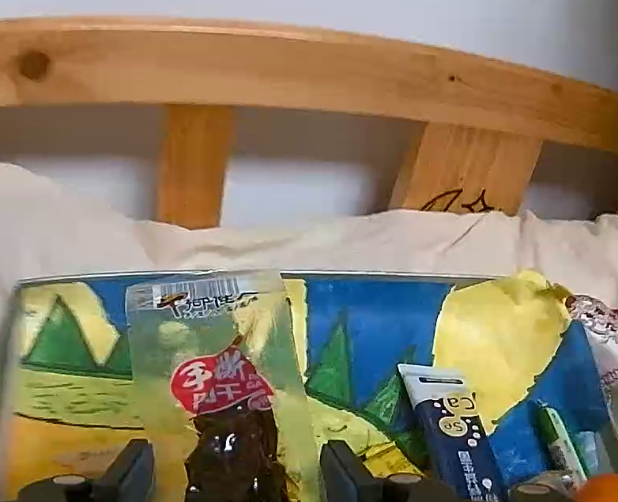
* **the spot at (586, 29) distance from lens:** 19 in
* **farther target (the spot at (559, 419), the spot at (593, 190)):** The spot at (593, 190)
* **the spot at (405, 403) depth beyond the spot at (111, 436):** 2 in
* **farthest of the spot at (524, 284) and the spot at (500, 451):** The spot at (524, 284)
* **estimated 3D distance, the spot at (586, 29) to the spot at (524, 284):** 11 in
